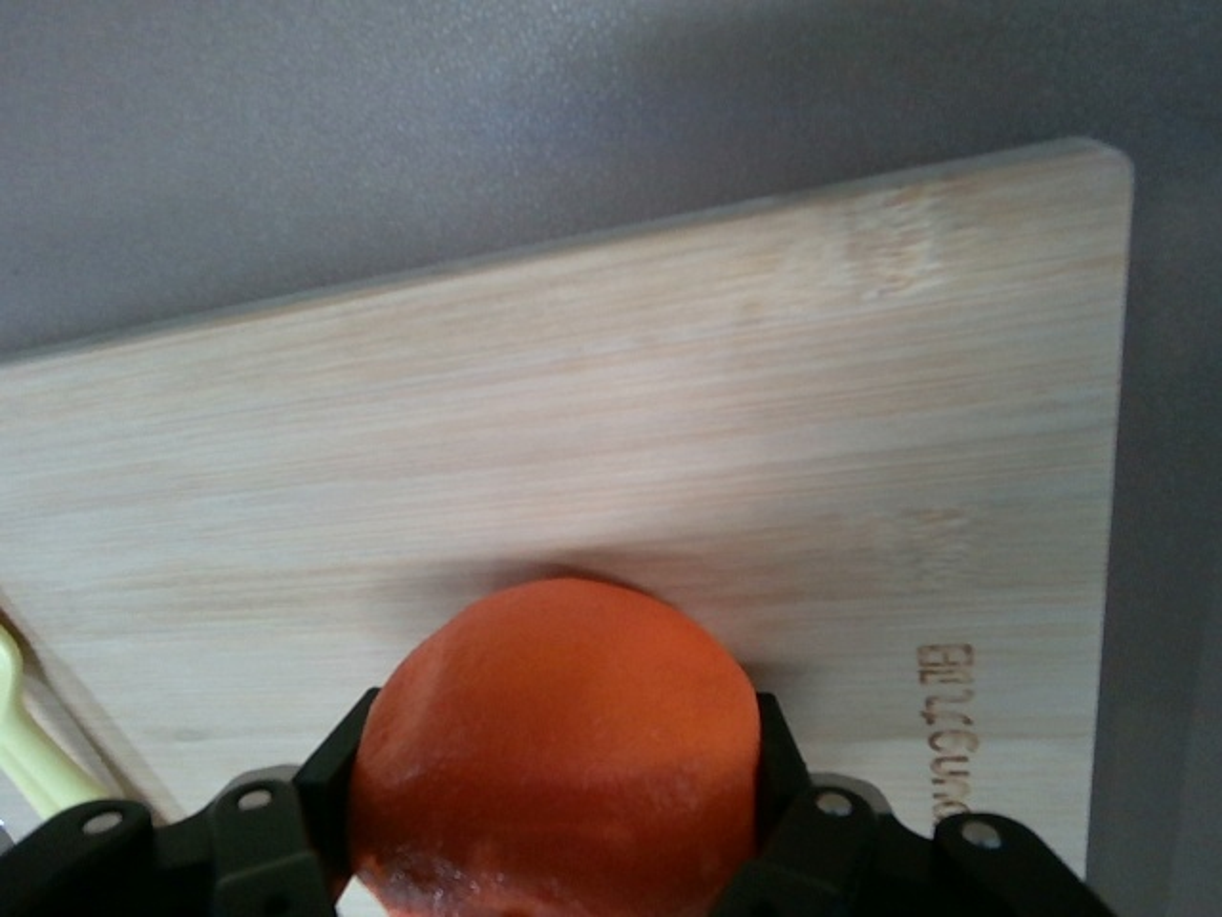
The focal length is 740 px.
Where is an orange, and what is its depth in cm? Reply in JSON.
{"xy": [558, 755], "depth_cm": 10.9}
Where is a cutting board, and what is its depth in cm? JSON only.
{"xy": [816, 419], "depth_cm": 12.6}
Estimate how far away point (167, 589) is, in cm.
17.8
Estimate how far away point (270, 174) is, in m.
0.139
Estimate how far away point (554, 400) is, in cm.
13.5
